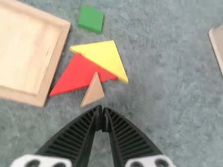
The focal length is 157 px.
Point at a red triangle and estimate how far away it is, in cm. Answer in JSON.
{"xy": [74, 79], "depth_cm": 20.6}
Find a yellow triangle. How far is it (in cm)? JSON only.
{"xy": [103, 55], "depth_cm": 23.4}
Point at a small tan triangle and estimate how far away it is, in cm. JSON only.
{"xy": [93, 91], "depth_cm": 20.8}
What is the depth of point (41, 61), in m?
0.20
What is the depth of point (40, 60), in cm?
20.2
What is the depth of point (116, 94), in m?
0.23
